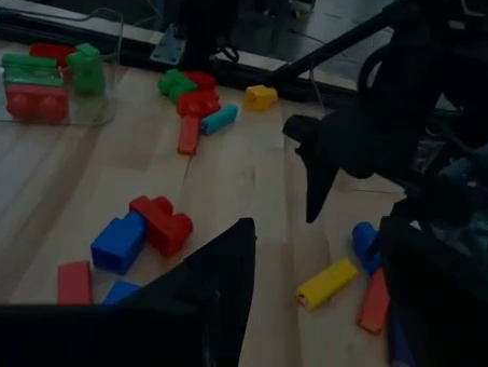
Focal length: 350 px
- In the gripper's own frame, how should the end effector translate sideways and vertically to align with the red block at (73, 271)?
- Left: 7.9 inches, then down: 5.0 inches.
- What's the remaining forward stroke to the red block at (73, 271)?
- 6.3 inches.
